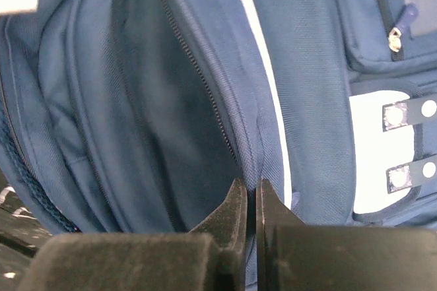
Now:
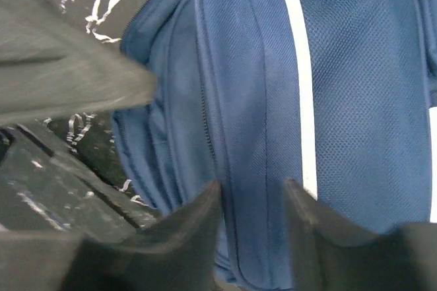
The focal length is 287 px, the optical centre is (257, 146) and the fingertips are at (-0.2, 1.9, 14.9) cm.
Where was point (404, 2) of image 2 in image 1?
[326, 2]
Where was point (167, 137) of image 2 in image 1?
[87, 151]
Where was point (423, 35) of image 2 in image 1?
[341, 31]
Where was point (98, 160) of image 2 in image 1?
out of view
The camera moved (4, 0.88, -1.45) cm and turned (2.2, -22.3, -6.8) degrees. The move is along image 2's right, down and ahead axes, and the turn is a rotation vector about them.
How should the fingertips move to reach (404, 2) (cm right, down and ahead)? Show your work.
In image 1: (326, 2)
Lens distortion: small
With the camera's turn undone = (326, 2) rotated by (-2.2, 22.3, 6.8) degrees = (482, 5)
Parallax in x = 482 − 404 = 78 px
Pixels from centre = 482 − 257 = 225 px
Depth = (focal length × move right − pixels from centre × move ahead) / parallax = (287 × 4 − 225 × (-1.45)) / 78 = (1148 − (-326.25)) / 78 = 1474.25 / 78 = 18.9 cm
Right of the camera ≈ 9.8 cm
Down from the camera ≈ -9.6 cm
Offset = (right, down, depth) − fingertips = (9.8, -9.6, 18.9) − (-0.2, 1.9, 14.9) = (10.0, -11.5, 4.0) cm
Between the fingers? no
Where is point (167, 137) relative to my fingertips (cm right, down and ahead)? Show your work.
In image 1: (87, 151)
Lens distortion: small
With the camera's turn undone = (87, 151) rotated by (-2.2, 22.3, 6.8) degrees = (215, 149)
Parallax in x = 215 − 167 = 48 px
Pixels from centre = 215 − 257 = -42 px
Depth = (focal length × move right − pixels from centre × move ahead) / parallax = (287 × 4 − (-42) × (-1.45)) / 48 = (1148 − 60.9) / 48 = 1087.1 / 48 = 22.6 cm
Right of the camera = (x − centre x) × depth / focal length = (167 − 257) × 22.6 / 287 = -7.1 cm
Down from the camera = (y − centre y) × depth / focal length = (137 − 146) × 22.6 / 287 = -0.7 cm
Offset = (right, down, depth) − fingertips = (-7.1, -0.7, 22.6) − (-0.2, 1.9, 14.9) = (-6.9, -2.6, 7.7) cm
Between the fingers? no
